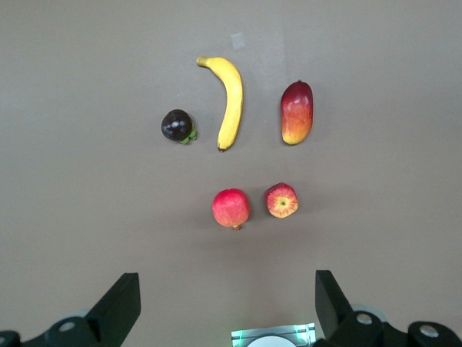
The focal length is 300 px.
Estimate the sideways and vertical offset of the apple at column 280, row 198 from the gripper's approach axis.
Shift 0.073 m right and 0.039 m down.
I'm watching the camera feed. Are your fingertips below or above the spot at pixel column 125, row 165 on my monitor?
In the photo, the fingertips are below the spot at pixel column 125, row 165.
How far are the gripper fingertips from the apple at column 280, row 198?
It measures 0.423 m.
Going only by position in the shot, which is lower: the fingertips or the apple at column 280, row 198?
In the shot, the fingertips appear lower than the apple at column 280, row 198.
